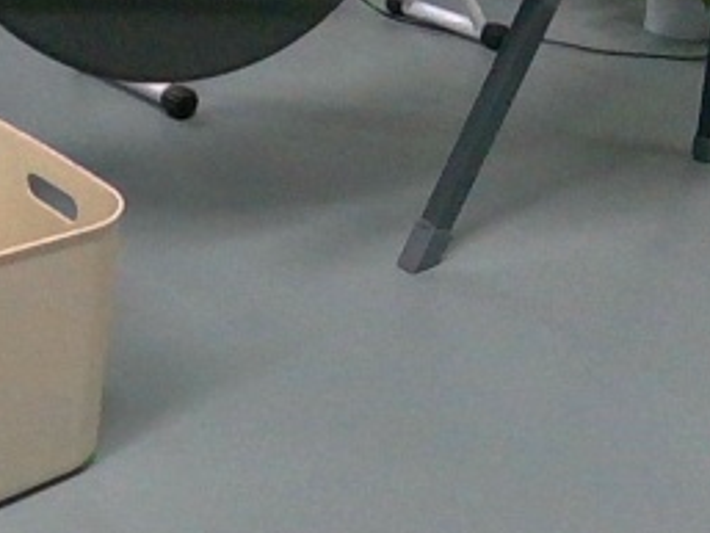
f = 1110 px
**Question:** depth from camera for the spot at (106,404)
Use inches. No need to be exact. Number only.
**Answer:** 41

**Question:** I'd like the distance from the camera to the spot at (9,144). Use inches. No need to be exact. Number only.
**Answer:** 38

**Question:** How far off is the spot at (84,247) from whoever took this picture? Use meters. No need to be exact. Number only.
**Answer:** 0.79

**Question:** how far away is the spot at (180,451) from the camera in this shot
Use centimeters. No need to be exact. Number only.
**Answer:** 98

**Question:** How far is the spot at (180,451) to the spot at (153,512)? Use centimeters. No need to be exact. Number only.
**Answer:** 9

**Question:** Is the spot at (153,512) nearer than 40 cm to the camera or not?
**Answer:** No

